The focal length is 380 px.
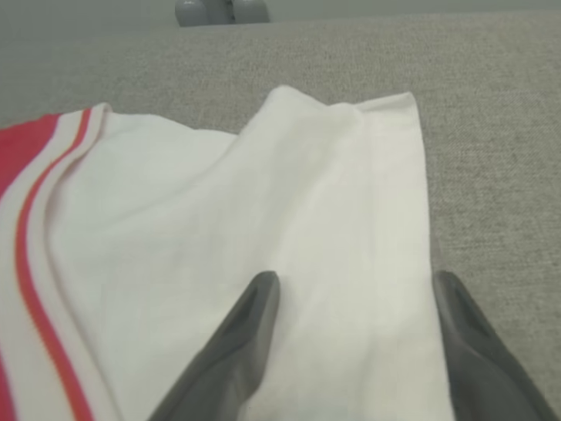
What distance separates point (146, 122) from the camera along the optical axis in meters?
0.148

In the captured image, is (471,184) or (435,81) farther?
(435,81)

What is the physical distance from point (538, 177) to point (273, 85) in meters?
0.101

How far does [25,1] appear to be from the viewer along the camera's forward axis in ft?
1.703

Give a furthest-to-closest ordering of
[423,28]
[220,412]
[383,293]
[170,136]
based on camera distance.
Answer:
[423,28]
[170,136]
[383,293]
[220,412]

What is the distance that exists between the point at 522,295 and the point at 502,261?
10mm

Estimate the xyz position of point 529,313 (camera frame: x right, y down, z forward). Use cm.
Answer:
(5.8, 2.4, 7.9)

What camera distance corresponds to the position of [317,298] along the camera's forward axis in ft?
0.309

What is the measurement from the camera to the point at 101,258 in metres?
0.110

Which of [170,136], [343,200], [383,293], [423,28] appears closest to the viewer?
[383,293]

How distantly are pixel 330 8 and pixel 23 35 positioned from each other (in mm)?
391

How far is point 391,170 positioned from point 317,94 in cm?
4.8

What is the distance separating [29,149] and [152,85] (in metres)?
0.050

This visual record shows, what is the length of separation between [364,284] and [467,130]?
0.222 feet

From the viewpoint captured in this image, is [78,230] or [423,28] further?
[423,28]

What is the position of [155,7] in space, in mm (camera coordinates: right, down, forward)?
(-146, -241, 505)

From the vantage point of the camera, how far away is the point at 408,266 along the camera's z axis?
0.095m

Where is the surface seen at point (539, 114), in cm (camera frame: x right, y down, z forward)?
(8.9, -3.4, 12.2)

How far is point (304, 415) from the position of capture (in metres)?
0.078

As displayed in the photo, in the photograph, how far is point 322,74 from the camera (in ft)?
0.511

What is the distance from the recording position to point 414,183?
0.366 ft

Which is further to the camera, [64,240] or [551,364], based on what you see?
[64,240]

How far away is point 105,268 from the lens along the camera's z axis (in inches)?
4.24
